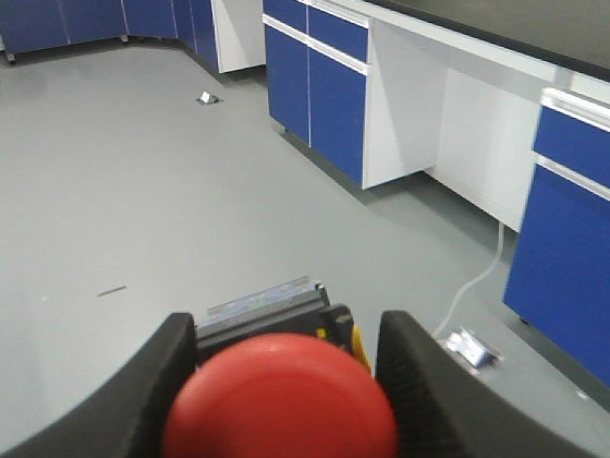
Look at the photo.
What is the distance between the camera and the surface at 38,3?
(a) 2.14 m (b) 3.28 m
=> b
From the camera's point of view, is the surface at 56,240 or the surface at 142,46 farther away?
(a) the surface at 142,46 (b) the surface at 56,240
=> a
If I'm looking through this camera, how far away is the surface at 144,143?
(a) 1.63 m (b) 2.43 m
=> b
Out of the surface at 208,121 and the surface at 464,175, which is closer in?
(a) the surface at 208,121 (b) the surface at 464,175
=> b
